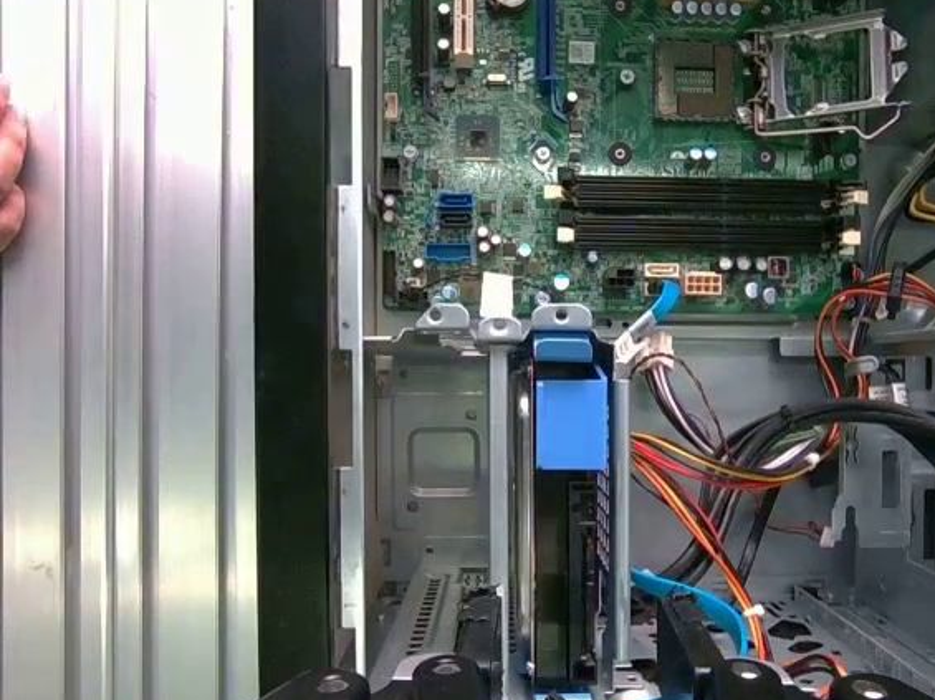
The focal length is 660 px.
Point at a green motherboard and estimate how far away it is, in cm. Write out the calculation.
Position in the image: (589, 164)
Opposite edges: (383, 147), (859, 147)
Size in the image = 859 − 383 = 476 px
Real size ≈ 24.3 cm
Depth = focal length × real size / size in the image = 660 × 24.3 / 476 = 33.7 cm
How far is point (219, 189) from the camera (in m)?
0.338
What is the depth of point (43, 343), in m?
0.335
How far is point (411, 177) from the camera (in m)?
0.325
